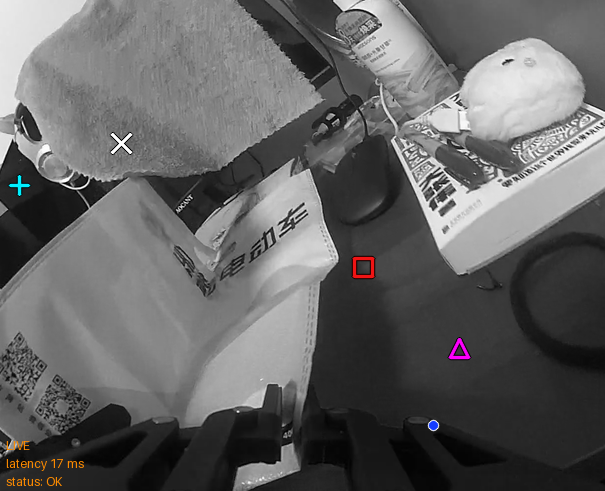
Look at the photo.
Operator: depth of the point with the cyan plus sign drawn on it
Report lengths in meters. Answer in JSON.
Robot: {"result_m": 0.54}
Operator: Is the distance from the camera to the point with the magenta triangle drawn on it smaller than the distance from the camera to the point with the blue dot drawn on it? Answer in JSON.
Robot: {"result": false}
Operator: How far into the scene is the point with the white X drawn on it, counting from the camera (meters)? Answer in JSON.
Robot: {"result_m": 0.48}
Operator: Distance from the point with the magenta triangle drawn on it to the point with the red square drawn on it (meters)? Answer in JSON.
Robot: {"result_m": 0.11}
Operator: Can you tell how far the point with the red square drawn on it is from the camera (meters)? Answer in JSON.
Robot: {"result_m": 0.25}
